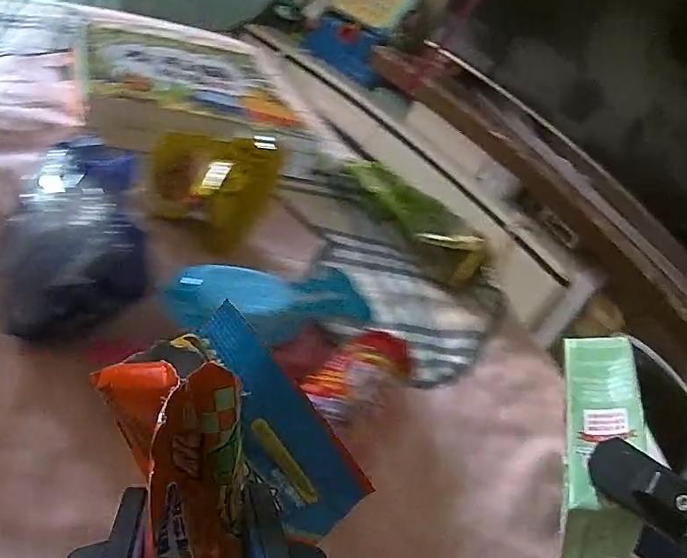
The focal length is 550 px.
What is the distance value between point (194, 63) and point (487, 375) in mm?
308

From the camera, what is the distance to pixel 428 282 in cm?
34.6

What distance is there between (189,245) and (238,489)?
0.585 ft

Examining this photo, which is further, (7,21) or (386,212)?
(7,21)

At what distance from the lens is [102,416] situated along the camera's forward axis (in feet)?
0.54

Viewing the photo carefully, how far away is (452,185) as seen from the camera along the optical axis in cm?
123.5

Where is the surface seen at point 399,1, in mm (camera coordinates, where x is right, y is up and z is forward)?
(199, 762, 1376)

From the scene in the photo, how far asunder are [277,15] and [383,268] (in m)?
1.50

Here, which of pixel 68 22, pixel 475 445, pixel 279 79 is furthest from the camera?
pixel 279 79

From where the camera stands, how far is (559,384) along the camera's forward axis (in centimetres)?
32.6

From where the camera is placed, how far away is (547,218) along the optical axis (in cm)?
124.0

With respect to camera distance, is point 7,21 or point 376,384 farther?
point 7,21

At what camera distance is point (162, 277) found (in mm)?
232

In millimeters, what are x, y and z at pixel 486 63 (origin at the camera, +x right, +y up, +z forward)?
(406, 570, 1347)

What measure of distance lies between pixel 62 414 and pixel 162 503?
0.10 metres

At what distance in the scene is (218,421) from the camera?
0.314 ft

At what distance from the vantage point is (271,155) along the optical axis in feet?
0.84

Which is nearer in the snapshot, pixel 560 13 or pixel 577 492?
pixel 577 492

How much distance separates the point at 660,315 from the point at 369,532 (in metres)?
1.04

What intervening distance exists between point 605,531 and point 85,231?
8.44 inches

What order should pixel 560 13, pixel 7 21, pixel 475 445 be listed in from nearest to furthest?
pixel 475 445, pixel 7 21, pixel 560 13

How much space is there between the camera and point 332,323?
0.25 metres

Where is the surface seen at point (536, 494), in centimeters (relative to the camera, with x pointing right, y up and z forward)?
(10.3, -10.1, 24.9)
